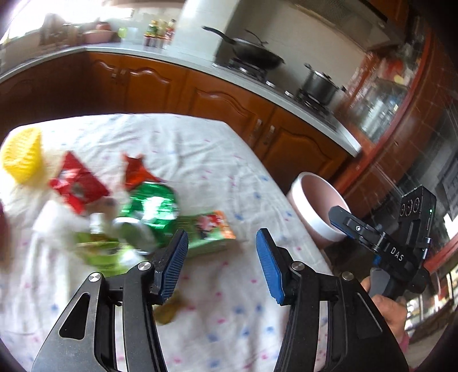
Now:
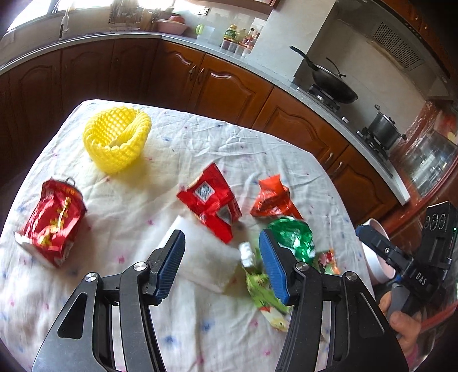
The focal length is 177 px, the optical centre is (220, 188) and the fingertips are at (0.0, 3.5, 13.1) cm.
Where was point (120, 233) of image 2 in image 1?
[24, 225]
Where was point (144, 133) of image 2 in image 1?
[35, 144]
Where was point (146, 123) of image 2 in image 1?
[36, 135]
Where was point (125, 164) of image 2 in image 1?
[30, 172]
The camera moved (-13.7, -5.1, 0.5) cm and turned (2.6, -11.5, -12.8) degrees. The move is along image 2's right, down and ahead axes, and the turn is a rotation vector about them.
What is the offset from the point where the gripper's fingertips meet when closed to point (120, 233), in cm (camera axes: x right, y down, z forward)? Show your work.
In image 1: (24, 225)
Lens distortion: too large to triangulate
Estimated depth ≈ 16.8 cm
Right of the camera ≈ -10.9 cm
Down from the camera ≈ 4.9 cm
From the fingertips = (right, down, depth) − fingertips = (-10.9, 4.9, 16.8) − (0.0, 3.5, 13.1) = (-10.9, 1.4, 3.7) cm
Between the fingers? no
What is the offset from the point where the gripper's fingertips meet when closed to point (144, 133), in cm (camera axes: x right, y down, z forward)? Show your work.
In image 1: (35, 144)
Lens distortion: too large to triangulate
Estimated depth ≈ 20.1 cm
Right of the camera ≈ -9.5 cm
Down from the camera ≈ -6.8 cm
From the fingertips = (right, down, depth) − fingertips = (-9.5, -6.8, 20.1) − (0.0, 3.5, 13.1) = (-9.5, -10.3, 7.0) cm
Between the fingers? no
